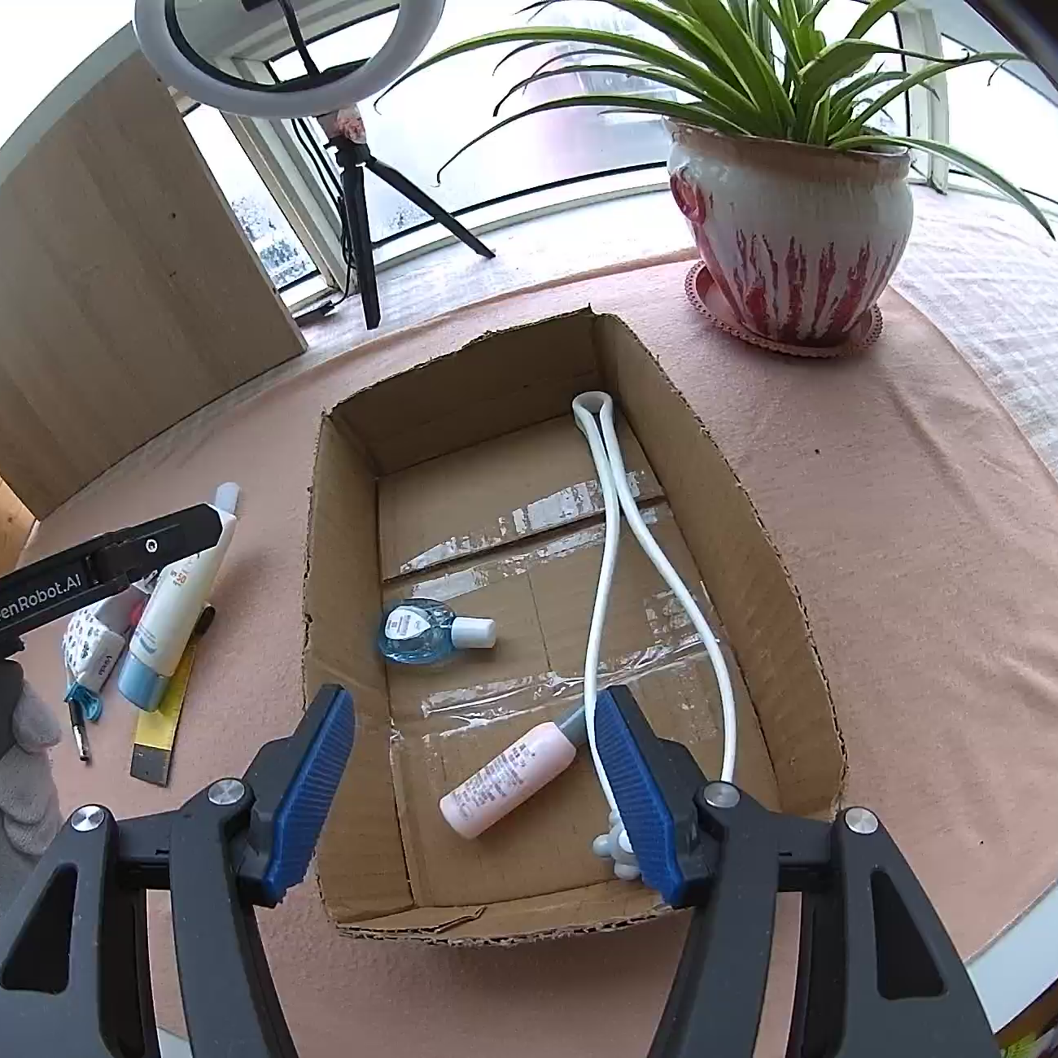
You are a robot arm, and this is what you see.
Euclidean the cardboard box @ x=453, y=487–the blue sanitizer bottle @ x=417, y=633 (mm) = 96
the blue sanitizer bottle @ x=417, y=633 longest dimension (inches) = 2.1
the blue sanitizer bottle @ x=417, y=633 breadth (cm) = 2.8
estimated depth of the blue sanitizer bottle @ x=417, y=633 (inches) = 8.8
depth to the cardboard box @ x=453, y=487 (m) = 0.282
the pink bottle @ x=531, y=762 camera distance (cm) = 17.5
